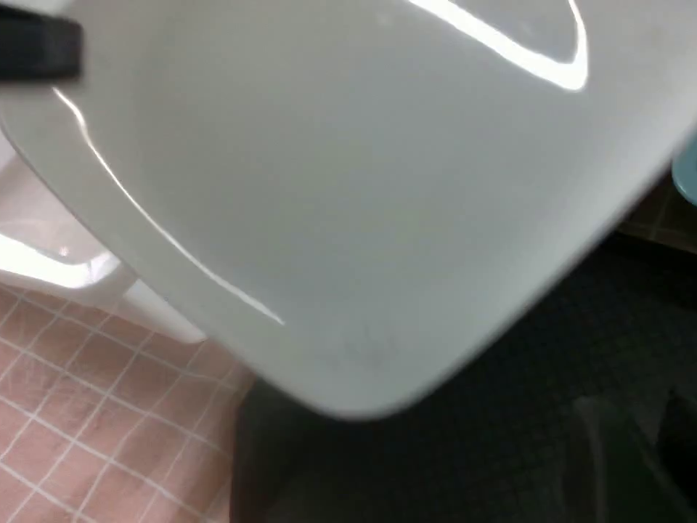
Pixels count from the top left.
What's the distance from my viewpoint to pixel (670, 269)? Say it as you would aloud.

Forty-four centimetres

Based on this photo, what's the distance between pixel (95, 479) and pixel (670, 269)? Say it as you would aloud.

Forty-three centimetres

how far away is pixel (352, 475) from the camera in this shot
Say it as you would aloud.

Forty-two centimetres

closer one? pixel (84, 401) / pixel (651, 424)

Pixel (651, 424)

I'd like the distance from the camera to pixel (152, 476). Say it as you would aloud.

Forty-seven centimetres

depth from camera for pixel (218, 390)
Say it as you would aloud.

Forty-nine centimetres

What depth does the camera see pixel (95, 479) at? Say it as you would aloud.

Forty-eight centimetres

